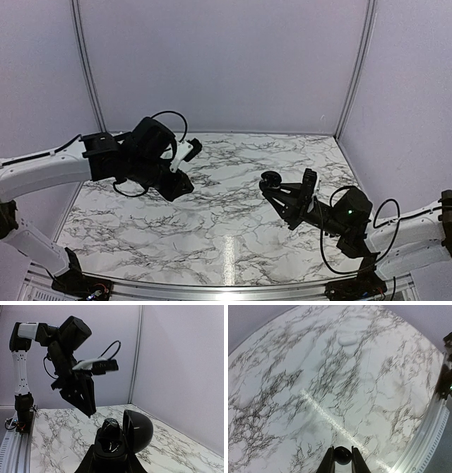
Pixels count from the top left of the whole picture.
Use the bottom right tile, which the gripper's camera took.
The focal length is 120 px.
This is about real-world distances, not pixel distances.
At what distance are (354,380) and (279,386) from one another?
0.216 metres

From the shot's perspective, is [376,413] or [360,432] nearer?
[360,432]

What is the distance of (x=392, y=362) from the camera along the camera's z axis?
37.6 cm

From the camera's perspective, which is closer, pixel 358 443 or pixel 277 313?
pixel 358 443

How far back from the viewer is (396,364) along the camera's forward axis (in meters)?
0.375

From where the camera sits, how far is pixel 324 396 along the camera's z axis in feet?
1.025

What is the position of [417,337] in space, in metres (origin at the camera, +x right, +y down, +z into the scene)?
(0.364, -0.259, 0.451)

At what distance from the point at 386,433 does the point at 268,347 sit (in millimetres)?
474

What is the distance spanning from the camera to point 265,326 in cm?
38.2

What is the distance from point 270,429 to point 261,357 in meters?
0.245

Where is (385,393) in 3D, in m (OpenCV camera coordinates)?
(0.127, 0.007, 0.333)

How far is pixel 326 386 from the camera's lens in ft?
1.059

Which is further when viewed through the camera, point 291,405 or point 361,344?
point 361,344

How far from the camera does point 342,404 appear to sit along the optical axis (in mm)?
310

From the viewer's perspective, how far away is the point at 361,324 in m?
0.425

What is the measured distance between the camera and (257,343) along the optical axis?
351 millimetres

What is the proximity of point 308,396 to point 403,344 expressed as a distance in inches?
16.51
